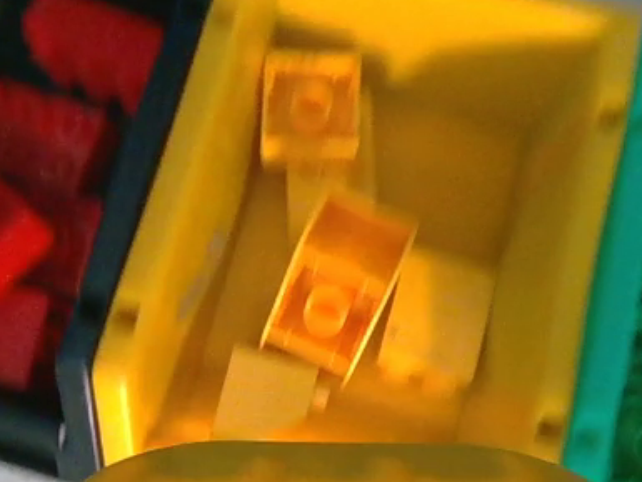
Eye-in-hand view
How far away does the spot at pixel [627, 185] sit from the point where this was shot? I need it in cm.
17.7 centimeters
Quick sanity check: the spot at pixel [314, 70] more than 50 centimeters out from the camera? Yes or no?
No
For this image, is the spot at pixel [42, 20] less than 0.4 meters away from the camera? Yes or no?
Yes
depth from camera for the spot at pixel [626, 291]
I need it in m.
0.170 meters
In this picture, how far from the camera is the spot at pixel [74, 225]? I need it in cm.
23.1 centimeters
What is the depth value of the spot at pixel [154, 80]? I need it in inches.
7.3 inches
